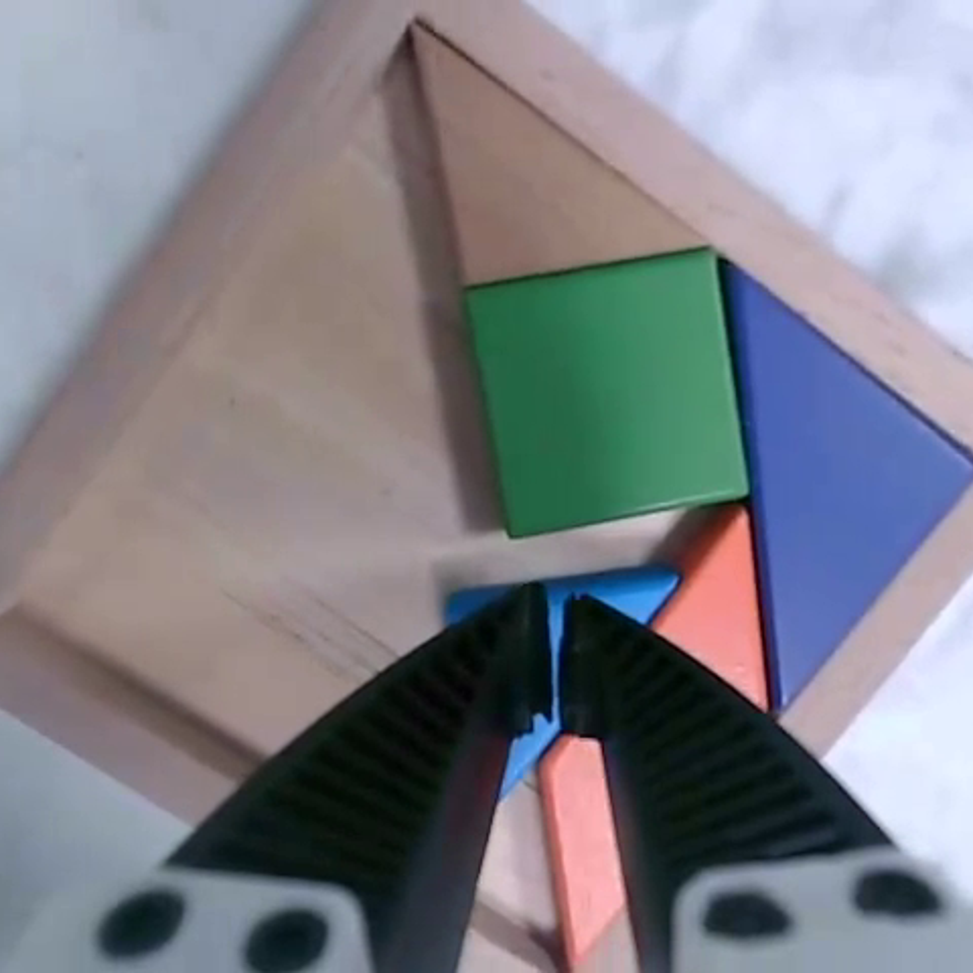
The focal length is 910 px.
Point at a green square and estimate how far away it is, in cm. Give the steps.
Position in the image: (605, 359)
Opposite edges: (589, 267), (630, 515)
Size in pixels = √((630 − 589)² + (515 − 267)²) = 251 px
Actual size ≈ 3.4 cm
Distance from the camera = focal length × actual size ÷ size in pixels = 910 × 3.4 ÷ 251 = 12.3 cm
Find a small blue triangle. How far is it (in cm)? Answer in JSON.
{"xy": [637, 592], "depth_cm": 13.1}
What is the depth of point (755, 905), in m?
0.075
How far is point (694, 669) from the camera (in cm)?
10.8
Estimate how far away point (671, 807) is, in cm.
8.9
